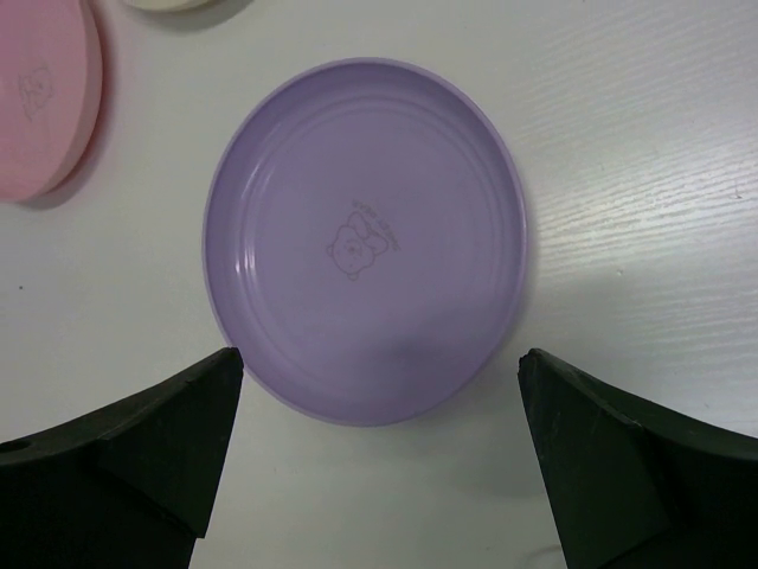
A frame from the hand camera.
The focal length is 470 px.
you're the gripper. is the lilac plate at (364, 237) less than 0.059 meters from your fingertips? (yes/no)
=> No.
